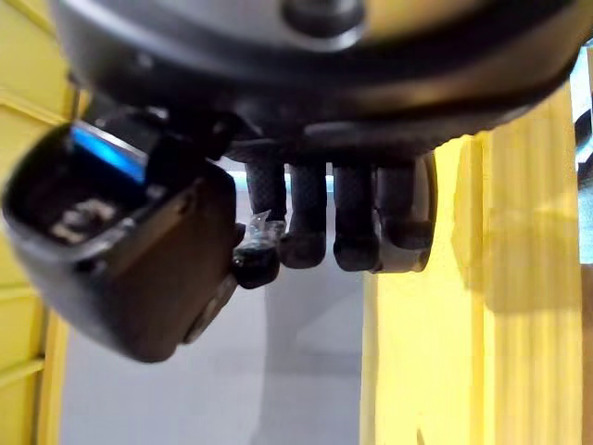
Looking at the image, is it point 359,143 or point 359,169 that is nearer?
point 359,143

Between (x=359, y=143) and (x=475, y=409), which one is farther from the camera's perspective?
(x=475, y=409)

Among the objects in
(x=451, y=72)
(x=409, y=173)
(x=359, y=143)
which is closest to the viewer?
(x=451, y=72)

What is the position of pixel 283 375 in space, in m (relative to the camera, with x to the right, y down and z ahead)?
(-0.047, 0.328, 0.617)

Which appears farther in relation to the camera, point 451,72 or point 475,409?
point 475,409

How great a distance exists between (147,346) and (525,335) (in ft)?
0.498

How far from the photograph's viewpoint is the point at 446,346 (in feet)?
0.528

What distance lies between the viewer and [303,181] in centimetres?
12.8

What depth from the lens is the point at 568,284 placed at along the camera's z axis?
5.05 inches

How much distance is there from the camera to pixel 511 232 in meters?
0.132

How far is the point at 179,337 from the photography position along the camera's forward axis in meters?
0.082

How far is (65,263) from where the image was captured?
1.82 inches

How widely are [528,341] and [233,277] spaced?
13.4 centimetres

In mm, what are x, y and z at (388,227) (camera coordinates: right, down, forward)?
(38, 0, 124)

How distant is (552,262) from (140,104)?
17.1 centimetres

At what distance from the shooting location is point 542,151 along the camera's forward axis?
0.135 meters

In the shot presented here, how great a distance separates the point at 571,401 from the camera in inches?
4.73

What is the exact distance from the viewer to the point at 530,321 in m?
0.127

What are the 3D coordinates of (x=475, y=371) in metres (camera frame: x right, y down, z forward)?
(0.081, 0.068, 0.132)

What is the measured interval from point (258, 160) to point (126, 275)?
6.1cm

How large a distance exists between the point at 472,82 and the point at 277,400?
2.292 feet

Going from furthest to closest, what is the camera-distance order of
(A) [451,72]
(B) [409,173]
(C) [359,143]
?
(B) [409,173] > (C) [359,143] > (A) [451,72]
